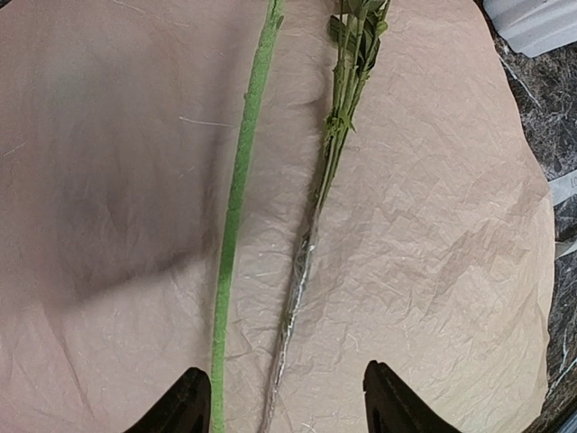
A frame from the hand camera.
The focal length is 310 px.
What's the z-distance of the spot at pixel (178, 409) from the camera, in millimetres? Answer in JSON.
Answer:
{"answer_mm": 64}
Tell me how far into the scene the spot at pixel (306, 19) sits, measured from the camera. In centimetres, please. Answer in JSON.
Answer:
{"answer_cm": 15.3}
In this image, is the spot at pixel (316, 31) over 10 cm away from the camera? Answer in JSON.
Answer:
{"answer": true}
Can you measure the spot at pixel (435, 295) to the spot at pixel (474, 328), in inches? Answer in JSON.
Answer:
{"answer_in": 2.1}
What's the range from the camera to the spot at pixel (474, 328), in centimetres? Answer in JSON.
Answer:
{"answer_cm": 18.4}
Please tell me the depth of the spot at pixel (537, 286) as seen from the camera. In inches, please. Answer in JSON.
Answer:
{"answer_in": 7.9}
